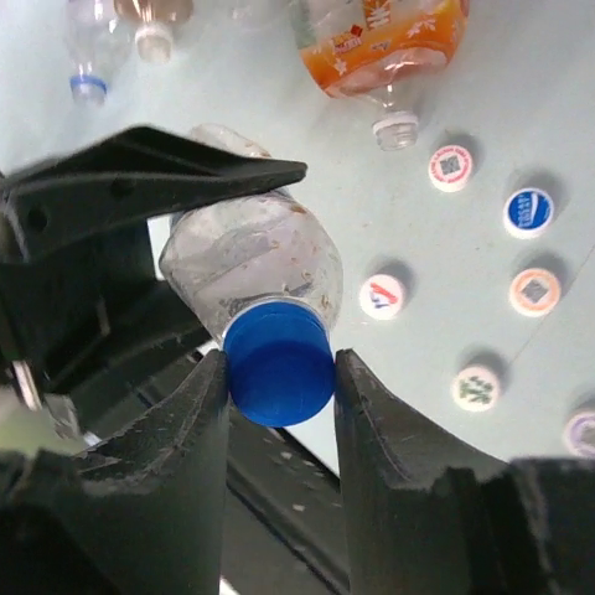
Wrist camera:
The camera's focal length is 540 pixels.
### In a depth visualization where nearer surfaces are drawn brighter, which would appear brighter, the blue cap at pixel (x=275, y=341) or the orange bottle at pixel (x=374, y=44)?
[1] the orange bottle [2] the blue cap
2

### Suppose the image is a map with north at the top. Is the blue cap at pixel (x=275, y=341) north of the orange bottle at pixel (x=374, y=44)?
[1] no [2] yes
1

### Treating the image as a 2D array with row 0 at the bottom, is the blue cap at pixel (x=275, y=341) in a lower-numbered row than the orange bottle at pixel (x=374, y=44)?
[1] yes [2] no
1

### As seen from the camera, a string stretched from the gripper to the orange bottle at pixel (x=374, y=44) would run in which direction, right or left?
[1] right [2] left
1

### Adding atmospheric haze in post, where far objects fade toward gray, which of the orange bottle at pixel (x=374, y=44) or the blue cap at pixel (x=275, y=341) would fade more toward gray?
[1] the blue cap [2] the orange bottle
2

